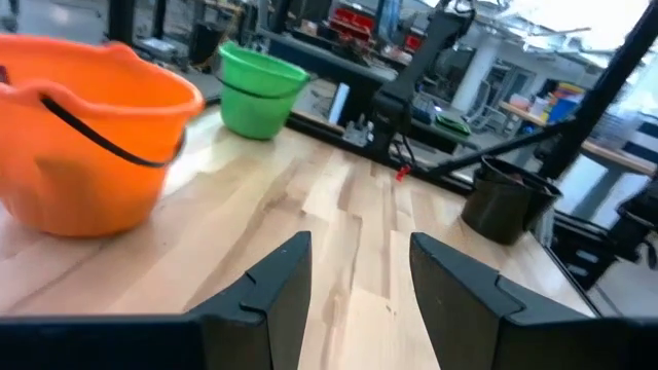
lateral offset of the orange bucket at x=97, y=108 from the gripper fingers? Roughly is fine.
Left by 0.16m.
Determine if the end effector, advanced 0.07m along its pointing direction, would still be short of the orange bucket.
Yep.
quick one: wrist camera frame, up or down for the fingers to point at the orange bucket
Up.
